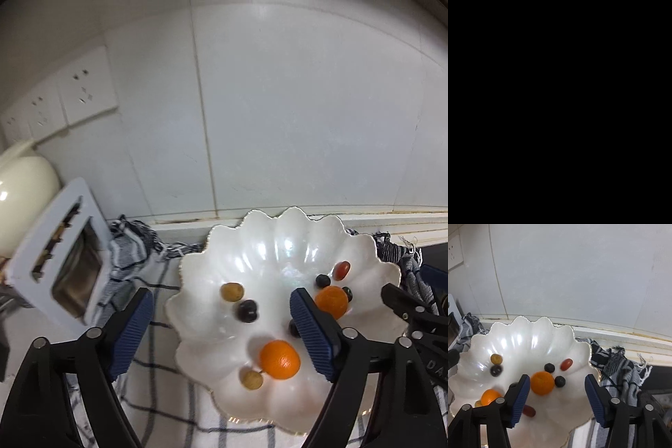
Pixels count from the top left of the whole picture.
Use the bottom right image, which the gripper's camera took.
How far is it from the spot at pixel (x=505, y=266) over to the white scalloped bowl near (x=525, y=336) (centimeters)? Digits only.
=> 17.1
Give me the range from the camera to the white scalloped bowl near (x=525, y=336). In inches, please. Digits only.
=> 11.1
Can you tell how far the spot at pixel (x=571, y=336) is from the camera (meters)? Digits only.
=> 0.251
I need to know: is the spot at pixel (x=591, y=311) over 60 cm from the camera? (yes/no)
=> No.
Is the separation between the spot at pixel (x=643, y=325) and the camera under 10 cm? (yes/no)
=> No.
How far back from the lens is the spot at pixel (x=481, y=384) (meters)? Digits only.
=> 0.210
